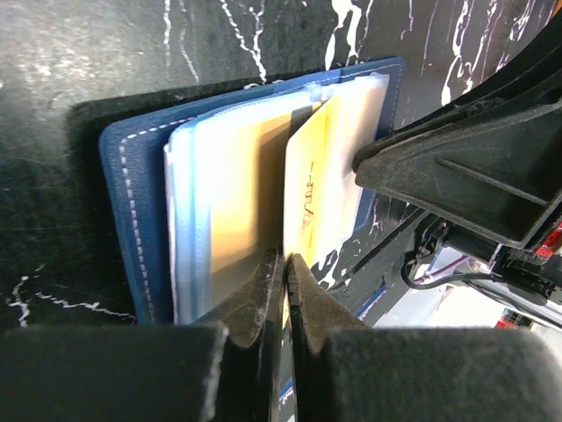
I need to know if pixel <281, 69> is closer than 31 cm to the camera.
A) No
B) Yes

B)

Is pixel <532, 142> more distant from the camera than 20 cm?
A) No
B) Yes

A)

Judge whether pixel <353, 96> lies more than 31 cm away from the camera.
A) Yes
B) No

B)

